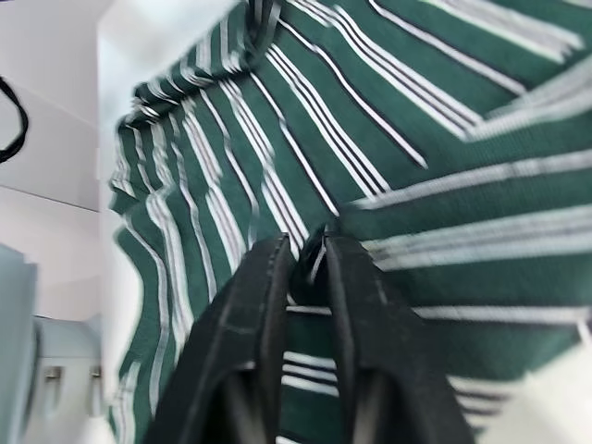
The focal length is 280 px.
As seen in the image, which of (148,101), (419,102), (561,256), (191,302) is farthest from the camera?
(148,101)

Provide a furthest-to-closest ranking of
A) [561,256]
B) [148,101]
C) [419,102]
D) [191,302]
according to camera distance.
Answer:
[148,101]
[191,302]
[419,102]
[561,256]

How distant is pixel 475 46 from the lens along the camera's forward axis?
104 millimetres

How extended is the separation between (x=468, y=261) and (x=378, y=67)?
9.0 cm

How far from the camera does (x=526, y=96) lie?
9.1 cm

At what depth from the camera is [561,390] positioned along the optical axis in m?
0.076

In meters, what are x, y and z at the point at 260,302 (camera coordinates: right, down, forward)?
(-0.009, 0.015, 0.063)

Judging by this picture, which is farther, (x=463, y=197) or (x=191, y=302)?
(x=191, y=302)

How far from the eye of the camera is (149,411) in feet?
0.495

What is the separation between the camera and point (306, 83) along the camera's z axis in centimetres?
15.3

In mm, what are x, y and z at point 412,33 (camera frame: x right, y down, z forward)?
(47, -84, 116)

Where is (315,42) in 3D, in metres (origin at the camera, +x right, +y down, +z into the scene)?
(0.009, -0.109, 0.158)

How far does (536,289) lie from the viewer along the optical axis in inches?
3.06

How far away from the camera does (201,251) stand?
0.160 metres

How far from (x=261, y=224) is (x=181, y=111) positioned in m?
0.162

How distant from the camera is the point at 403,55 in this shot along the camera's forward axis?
0.115 m

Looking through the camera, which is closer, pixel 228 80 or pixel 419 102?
pixel 419 102

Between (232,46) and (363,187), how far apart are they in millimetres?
169

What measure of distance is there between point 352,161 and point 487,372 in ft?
0.274

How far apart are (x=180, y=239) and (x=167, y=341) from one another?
2.38 inches

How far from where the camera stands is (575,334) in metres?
0.073

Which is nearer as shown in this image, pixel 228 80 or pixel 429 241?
pixel 429 241
